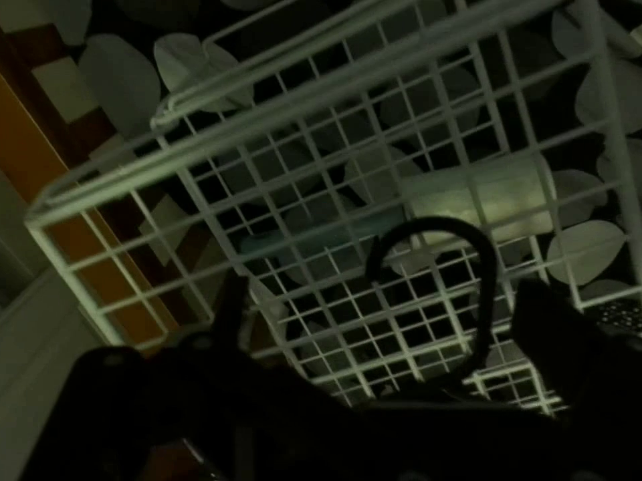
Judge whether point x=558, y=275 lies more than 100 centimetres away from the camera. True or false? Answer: false
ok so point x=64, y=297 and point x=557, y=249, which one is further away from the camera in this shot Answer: point x=64, y=297
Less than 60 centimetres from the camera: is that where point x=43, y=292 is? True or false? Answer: false
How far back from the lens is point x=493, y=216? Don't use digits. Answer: thirty-five centimetres
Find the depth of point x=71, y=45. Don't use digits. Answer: fifty-two centimetres
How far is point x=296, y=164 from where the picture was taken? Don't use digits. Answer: fifty-four centimetres
